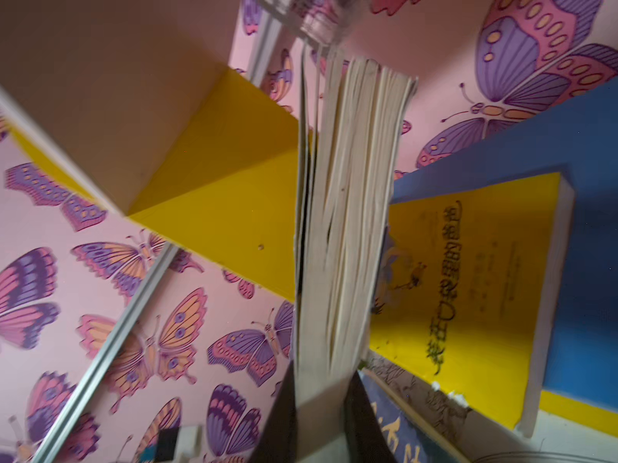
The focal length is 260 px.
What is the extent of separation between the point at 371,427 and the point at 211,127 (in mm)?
299

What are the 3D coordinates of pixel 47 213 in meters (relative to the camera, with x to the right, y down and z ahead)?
(-0.532, -0.035, 0.553)

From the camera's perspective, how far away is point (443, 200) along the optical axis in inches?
9.22

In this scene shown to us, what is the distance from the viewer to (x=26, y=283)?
20.97 inches

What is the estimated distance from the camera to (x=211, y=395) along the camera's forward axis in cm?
63.1

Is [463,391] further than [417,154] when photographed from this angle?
No

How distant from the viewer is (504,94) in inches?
12.98

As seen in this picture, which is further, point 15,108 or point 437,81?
point 437,81

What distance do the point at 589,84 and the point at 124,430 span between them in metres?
0.927

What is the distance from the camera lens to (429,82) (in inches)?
14.42

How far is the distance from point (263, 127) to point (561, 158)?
0.924ft

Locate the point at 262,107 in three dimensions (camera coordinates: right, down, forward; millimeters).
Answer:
(-57, -141, 317)

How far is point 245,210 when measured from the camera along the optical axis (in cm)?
29.8

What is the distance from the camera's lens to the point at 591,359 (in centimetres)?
12.5

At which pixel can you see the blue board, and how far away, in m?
(617, 201), 0.143 m

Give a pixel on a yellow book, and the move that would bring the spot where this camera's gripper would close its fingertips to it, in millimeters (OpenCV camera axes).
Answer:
(477, 281), offset (115, -16, 83)

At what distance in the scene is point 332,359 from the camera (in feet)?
0.269

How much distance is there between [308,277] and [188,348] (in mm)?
654

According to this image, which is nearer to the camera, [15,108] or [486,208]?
[15,108]
